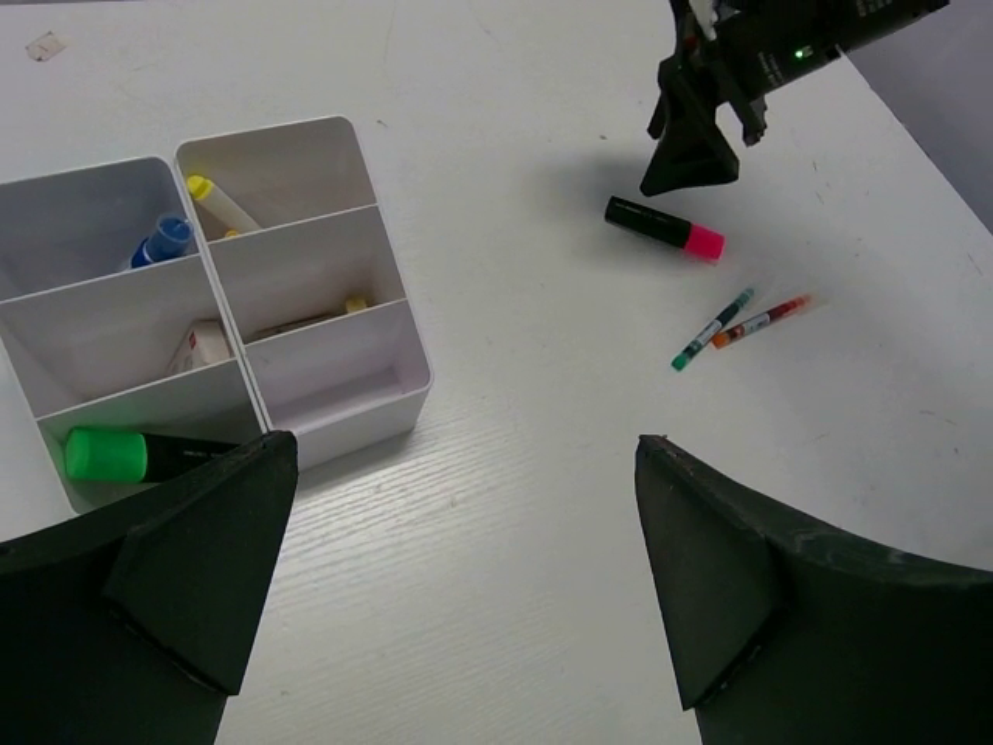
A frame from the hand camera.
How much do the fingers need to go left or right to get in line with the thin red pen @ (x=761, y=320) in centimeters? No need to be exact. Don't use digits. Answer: Twenty-four centimetres to the right.
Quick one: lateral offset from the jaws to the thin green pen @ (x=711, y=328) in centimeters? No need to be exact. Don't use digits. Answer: Nineteen centimetres to the right.
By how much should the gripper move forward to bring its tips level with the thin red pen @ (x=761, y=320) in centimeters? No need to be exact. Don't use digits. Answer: Twenty-eight centimetres.
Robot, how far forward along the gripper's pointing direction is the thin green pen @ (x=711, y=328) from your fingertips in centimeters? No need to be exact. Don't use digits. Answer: Twenty-six centimetres.
